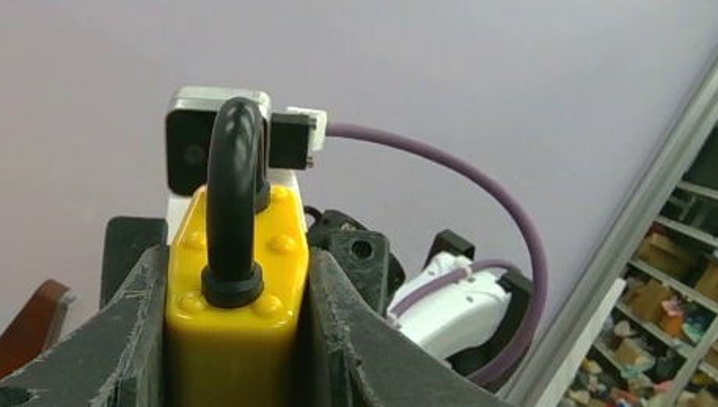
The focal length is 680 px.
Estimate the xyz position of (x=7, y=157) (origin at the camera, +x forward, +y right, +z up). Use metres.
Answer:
(0.759, -0.421, 0.054)

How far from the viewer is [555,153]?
821mm

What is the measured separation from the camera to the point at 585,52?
0.802 meters

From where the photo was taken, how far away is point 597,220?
843mm

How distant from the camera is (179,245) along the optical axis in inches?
4.82

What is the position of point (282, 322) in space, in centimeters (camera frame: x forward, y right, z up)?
(11.0, -1.3, -1.9)

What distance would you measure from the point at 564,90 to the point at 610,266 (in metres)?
0.210

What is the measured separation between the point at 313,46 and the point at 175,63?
16.0 centimetres

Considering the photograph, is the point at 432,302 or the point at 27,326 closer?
the point at 432,302

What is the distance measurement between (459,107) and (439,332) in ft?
1.222

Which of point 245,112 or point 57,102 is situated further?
point 57,102

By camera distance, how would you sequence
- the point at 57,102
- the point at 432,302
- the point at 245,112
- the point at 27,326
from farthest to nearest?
the point at 57,102
the point at 27,326
the point at 432,302
the point at 245,112

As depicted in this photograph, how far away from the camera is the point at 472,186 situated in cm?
82.0

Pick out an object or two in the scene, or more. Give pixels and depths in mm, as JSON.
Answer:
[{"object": "yellow padlock", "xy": [234, 337], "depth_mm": 109}]

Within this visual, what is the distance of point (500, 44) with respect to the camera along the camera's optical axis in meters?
0.790

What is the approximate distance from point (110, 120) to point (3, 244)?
0.681ft

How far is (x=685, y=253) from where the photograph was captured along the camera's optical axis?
5842 millimetres

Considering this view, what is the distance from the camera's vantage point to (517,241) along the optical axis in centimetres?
83.9
